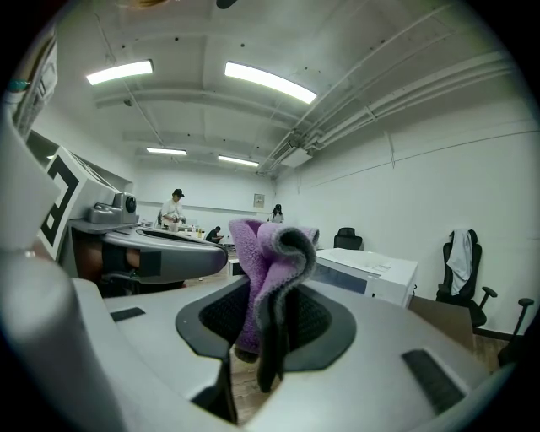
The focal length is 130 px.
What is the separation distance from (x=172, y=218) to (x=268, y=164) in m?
3.438

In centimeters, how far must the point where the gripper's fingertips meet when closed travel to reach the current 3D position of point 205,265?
5.4

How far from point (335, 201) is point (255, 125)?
104.40 inches

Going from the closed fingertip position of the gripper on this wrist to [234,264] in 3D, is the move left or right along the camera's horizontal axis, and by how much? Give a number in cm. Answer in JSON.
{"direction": "left", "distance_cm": 10.6}

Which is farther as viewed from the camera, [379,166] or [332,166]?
[332,166]

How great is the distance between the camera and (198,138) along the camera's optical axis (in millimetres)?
3206

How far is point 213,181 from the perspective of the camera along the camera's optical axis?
441.4cm

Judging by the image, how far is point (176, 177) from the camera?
12.757 ft

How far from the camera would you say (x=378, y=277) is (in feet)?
0.909

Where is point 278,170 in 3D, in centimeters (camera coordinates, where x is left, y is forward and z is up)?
(-28.7, 485.5, 172.1)

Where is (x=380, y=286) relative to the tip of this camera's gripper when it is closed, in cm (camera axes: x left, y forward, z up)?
(-31.5, 15.3, -14.9)

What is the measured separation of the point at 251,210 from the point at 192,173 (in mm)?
2631

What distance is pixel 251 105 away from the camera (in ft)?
7.172

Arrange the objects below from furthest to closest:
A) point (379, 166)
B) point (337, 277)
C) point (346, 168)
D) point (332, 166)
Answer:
point (332, 166) > point (346, 168) > point (379, 166) > point (337, 277)

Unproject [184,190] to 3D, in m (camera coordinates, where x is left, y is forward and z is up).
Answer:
(3.097, 4.011, 0.867)

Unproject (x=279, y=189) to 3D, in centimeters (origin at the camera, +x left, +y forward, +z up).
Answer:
(-36.6, 510.3, 101.9)

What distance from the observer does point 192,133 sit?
2.959 m

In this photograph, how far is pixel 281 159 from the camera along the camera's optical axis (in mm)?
3460

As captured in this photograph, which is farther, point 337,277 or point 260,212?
point 260,212

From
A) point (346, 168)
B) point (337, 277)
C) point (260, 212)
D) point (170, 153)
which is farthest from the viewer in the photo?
point (260, 212)

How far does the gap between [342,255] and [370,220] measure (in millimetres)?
1831

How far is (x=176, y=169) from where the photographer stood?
12.701 feet

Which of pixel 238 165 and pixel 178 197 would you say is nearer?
pixel 178 197

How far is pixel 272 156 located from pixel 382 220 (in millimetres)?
3184

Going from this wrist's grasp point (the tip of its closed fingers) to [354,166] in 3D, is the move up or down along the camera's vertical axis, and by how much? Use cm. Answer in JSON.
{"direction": "up", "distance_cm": 97.4}

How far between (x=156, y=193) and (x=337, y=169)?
5.649 m

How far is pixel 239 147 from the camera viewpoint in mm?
3690
